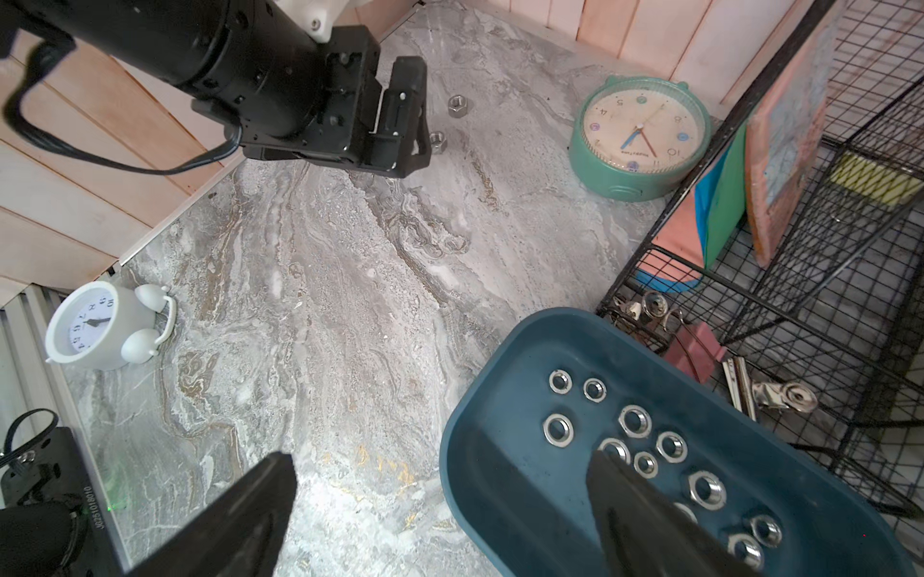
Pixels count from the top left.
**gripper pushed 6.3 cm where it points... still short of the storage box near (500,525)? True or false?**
True

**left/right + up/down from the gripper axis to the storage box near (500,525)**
Right: 0.042 m, down: 0.175 m

